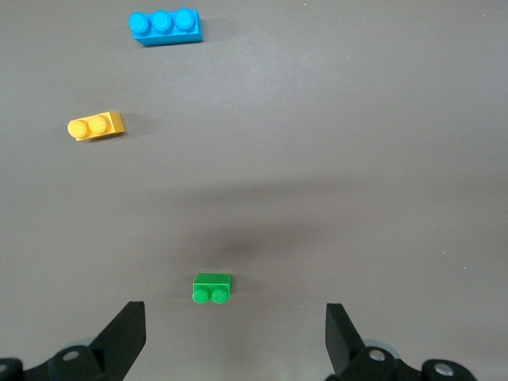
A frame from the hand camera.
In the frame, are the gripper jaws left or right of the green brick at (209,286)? Right.
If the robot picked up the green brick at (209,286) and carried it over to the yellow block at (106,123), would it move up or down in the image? Up.
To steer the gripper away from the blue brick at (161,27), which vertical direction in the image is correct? Down.
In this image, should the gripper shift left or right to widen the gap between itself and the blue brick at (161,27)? Right.
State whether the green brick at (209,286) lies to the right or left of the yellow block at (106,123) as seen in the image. Right.
